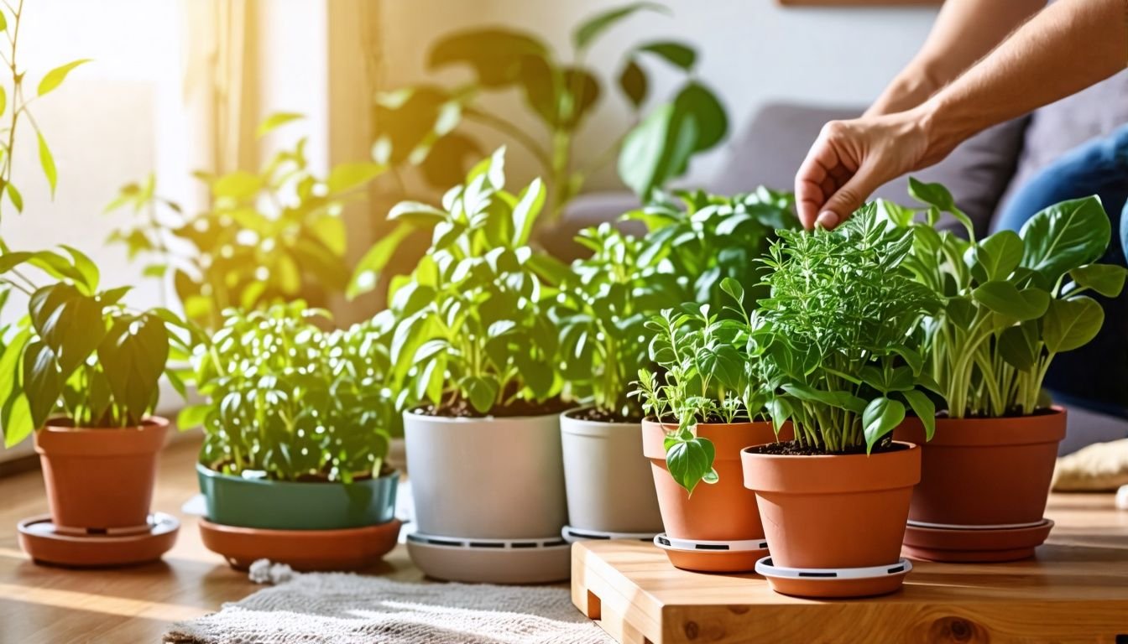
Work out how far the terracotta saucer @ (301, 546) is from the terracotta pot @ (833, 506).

0.65m

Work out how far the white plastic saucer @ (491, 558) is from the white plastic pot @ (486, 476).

0.09m

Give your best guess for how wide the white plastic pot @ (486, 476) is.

0.16m

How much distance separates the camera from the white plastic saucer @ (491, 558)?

1.91m

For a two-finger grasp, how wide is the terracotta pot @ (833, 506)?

0.12m

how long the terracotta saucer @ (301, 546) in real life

0.19m

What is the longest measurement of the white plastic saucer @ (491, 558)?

0.16m

